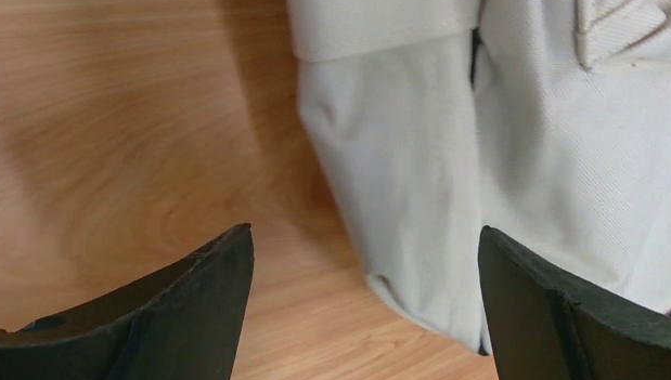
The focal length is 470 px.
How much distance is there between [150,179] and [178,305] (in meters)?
0.076

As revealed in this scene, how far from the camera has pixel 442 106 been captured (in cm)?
14.9

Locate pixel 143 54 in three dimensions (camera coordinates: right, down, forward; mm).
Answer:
(-59, -42, 148)

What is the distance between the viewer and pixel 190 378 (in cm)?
10.0

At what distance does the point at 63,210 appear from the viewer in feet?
0.488

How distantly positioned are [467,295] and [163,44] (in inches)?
5.47

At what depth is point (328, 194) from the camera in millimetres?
189

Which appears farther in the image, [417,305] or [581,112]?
[417,305]

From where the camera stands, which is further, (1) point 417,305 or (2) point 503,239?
(1) point 417,305

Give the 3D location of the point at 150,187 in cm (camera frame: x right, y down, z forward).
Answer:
(-6.0, -0.1, 15.8)

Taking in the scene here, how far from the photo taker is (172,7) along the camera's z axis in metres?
0.148

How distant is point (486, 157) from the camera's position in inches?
6.58

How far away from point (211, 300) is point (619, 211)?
147 millimetres

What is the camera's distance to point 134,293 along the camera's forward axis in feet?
0.306

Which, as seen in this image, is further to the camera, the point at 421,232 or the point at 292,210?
the point at 292,210

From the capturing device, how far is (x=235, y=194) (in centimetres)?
17.1

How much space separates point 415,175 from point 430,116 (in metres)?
0.020
